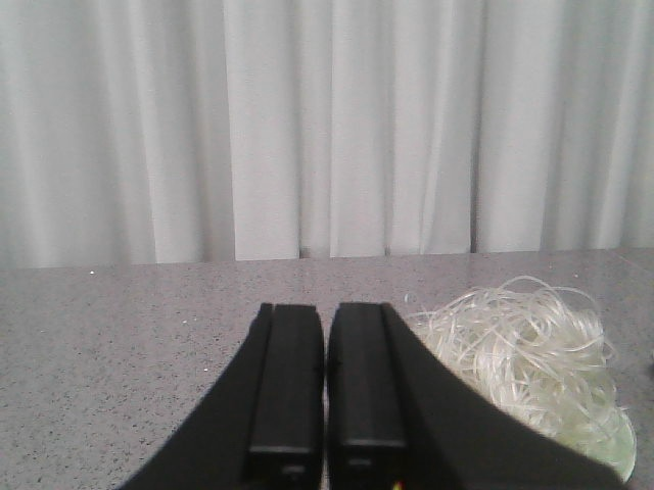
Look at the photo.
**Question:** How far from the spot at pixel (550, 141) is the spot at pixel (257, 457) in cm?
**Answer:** 74.9

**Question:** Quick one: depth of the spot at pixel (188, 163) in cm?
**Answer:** 72.1

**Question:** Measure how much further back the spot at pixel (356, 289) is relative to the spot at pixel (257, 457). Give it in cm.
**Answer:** 57.2

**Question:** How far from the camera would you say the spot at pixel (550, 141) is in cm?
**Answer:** 72.6

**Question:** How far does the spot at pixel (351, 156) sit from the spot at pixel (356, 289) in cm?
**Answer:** 19.2

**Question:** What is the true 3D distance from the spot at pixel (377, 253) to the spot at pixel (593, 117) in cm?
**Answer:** 36.9

